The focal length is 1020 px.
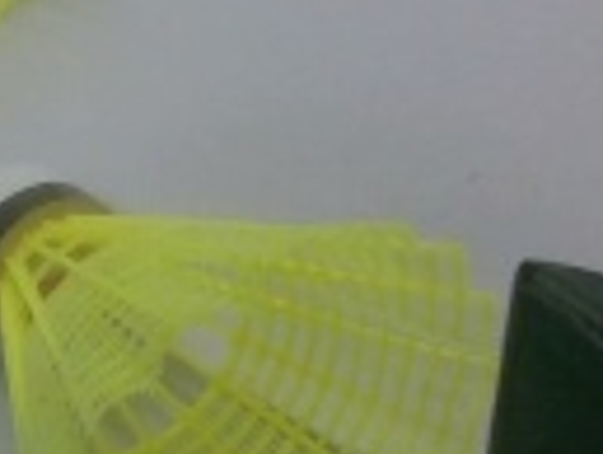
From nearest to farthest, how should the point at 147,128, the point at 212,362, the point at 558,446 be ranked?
1. the point at 558,446
2. the point at 212,362
3. the point at 147,128

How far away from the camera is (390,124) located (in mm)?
201

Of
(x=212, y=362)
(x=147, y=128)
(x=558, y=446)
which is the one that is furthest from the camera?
(x=147, y=128)

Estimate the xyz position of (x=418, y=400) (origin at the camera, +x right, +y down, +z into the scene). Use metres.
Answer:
(0.016, 0.026, 0.160)

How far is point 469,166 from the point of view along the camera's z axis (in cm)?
19.5

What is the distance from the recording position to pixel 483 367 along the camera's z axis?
0.165m

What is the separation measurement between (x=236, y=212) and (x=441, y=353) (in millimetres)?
44

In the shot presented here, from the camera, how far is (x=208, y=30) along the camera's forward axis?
8.49 inches

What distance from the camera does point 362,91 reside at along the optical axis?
0.676 ft

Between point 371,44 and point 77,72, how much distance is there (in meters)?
0.059

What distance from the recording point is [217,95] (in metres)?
0.204

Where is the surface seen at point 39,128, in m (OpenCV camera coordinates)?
(-0.051, -0.020, 0.195)

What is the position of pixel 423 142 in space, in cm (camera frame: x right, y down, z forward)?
(2.1, -1.5, 19.8)

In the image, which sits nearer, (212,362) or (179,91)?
(212,362)

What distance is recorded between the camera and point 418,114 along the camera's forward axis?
7.99 inches

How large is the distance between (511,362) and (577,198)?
95 mm

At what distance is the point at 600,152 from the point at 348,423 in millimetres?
74

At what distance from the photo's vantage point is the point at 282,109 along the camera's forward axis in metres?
0.202

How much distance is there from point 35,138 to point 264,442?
0.255 ft

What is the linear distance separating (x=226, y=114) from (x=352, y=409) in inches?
2.70

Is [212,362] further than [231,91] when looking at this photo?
No

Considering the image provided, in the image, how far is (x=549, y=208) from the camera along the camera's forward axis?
0.190 meters

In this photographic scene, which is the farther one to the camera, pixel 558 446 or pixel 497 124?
pixel 497 124
